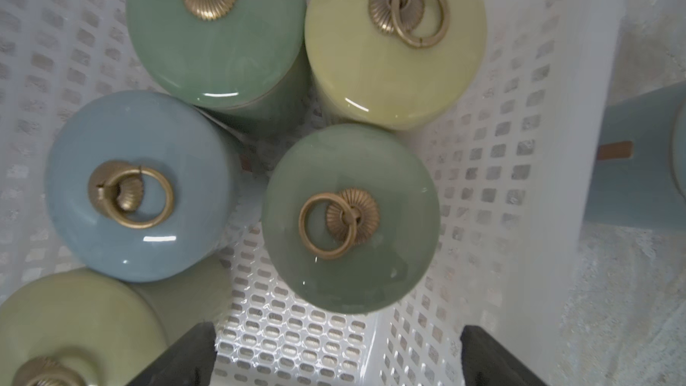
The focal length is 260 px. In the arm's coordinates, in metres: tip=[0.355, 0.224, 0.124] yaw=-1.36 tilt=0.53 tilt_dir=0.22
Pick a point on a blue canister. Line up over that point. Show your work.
Blue canister: pixel (155, 184)
Where the gripper would land: (339, 315)
Offset right in the image ≈ -0.079 m
Offset up in the image ≈ 0.052 m
Image right, in the arm's axes = (cos(yaw), sin(yaw)) = (cos(-1.36), sin(-1.36)) = (0.209, -0.978)
Image up, in the arm's axes = (-sin(yaw), cos(yaw)) = (0.978, 0.209)
Move = offset right × image right + offset up × image up = -0.079 × (0.209, -0.978) + 0.052 × (0.978, 0.209) = (0.034, 0.088) m
Goal = tip + move = (0.355, 0.224) + (0.034, 0.088) = (0.389, 0.312) m
Length of the move = √(0.034² + 0.088²) = 0.094 m
Lined up before moving (within 0.02 m)? 0.094 ≥ 0.02, so no
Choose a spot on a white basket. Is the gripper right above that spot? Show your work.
White basket: pixel (506, 152)
Where the gripper would land: (339, 315)
Offset right in the image ≈ 0.078 m
Offset up in the image ≈ 0.069 m
Image right, in the arm's axes = (cos(yaw), sin(yaw)) = (cos(-1.36), sin(-1.36)) = (0.209, -0.978)
Image up, in the arm's axes = (-sin(yaw), cos(yaw)) = (0.978, 0.209)
Move = offset right × image right + offset up × image up = 0.078 × (0.209, -0.978) + 0.069 × (0.978, 0.209) = (0.084, -0.062) m
Goal = tip + move = (0.355, 0.224) + (0.084, -0.062) = (0.439, 0.162) m
Length of the move = √(0.084² + (-0.062)²) = 0.104 m
Lined up (within 0.02 m)? 0.104 ≥ 0.02, so no
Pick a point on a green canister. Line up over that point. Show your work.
Green canister: pixel (216, 2)
Where the gripper would land: (339, 315)
Offset right in the image ≈ -0.054 m
Offset up in the image ≈ 0.124 m
Image right, in the arm's axes = (cos(yaw), sin(yaw)) = (cos(-1.36), sin(-1.36)) = (0.209, -0.978)
Image up, in the arm's axes = (-sin(yaw), cos(yaw)) = (0.978, 0.209)
Move = offset right × image right + offset up × image up = -0.054 × (0.209, -0.978) + 0.124 × (0.978, 0.209) = (0.110, 0.079) m
Goal = tip + move = (0.355, 0.224) + (0.110, 0.079) = (0.465, 0.303) m
Length of the move = √(0.110² + 0.079²) = 0.135 m
Lined up before moving (within 0.02 m)? 0.135 ≥ 0.02, so no
